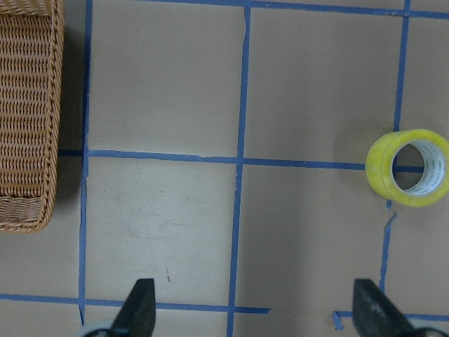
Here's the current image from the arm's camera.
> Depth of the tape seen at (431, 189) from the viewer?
473 millimetres
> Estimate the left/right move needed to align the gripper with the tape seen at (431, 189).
283 millimetres right
